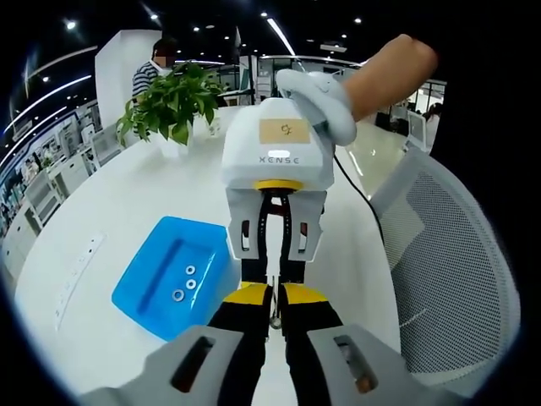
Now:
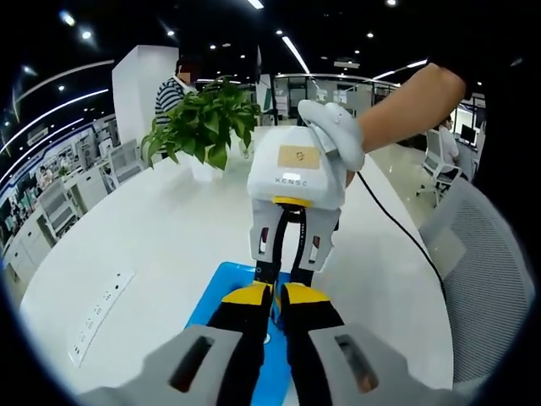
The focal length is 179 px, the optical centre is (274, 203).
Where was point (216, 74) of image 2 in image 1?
[200, 56]
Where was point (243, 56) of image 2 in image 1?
[226, 37]
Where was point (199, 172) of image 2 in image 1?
[167, 150]
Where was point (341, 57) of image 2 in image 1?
[327, 41]
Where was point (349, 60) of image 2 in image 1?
[336, 44]
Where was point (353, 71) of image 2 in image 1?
[340, 55]
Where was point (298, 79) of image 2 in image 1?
[283, 60]
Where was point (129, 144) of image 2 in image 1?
[110, 128]
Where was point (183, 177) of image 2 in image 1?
[154, 155]
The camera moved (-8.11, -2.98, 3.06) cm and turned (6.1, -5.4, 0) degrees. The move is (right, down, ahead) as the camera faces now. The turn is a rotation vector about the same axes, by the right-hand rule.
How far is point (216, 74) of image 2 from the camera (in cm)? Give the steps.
In image 1: (200, 56)
Lens distortion: too large to triangulate
Depth: about 438.1 cm
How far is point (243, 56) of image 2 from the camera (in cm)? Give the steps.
In image 1: (226, 37)
Lens distortion: too large to triangulate
Depth: about 357.5 cm
